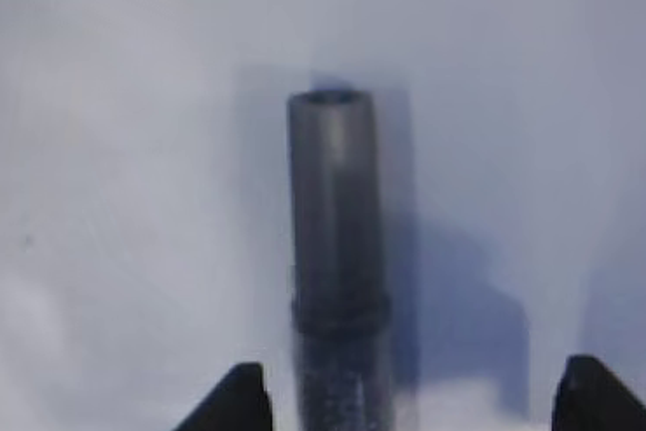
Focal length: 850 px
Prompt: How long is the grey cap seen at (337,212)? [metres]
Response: Approximately 0.033 metres

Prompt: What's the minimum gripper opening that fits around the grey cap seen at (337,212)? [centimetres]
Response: Approximately 1.1 centimetres

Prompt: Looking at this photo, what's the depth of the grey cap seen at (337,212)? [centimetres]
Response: Approximately 11.2 centimetres

